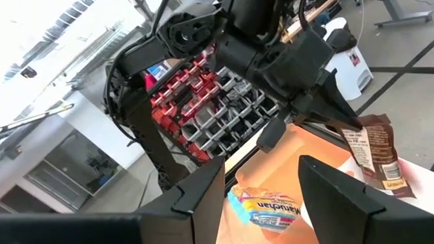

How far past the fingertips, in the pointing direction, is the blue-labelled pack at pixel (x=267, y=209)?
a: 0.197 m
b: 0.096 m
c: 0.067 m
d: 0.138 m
a

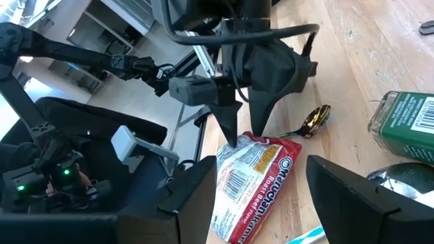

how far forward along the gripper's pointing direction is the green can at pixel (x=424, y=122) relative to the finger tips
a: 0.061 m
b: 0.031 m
a

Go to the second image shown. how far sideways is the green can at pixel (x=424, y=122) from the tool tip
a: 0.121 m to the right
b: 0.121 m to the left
a

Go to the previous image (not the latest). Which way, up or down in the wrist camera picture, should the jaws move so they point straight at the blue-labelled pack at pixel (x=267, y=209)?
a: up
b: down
b

